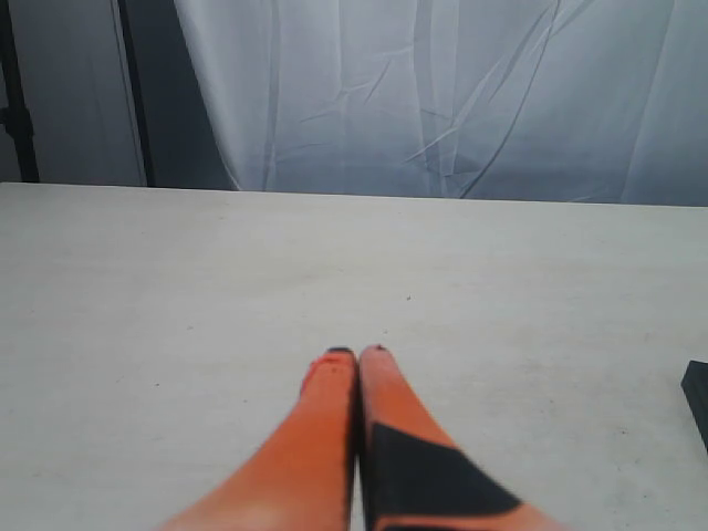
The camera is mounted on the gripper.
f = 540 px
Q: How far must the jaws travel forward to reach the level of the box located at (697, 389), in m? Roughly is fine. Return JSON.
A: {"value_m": 0.22}
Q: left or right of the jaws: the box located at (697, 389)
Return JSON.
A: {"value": "right"}
